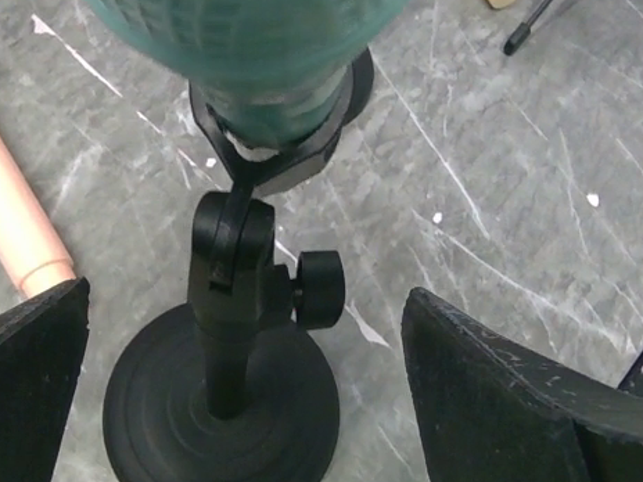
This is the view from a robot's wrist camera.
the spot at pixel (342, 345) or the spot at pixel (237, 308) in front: the spot at pixel (237, 308)
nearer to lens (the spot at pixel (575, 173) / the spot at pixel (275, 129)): the spot at pixel (275, 129)
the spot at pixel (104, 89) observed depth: 14.8 inches
